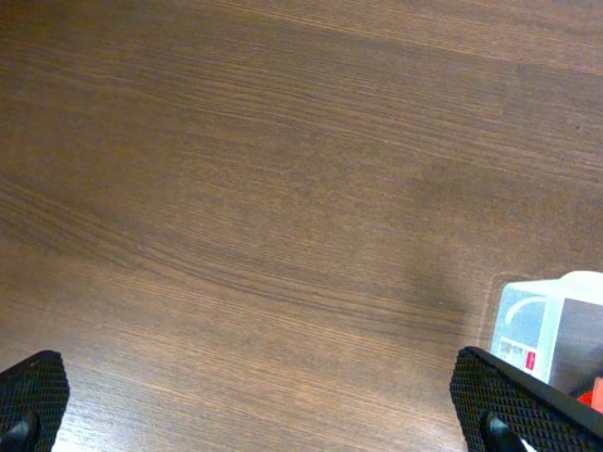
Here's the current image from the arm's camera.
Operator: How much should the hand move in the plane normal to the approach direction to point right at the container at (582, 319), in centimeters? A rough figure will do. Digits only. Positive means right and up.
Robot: (28, -15)
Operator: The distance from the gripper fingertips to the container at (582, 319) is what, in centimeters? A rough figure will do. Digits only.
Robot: 38
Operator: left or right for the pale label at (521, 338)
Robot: right
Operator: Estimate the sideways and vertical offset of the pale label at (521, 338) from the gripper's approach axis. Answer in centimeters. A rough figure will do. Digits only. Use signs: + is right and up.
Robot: (19, -13)
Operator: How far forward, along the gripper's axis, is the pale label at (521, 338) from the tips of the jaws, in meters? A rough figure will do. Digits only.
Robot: 0.16
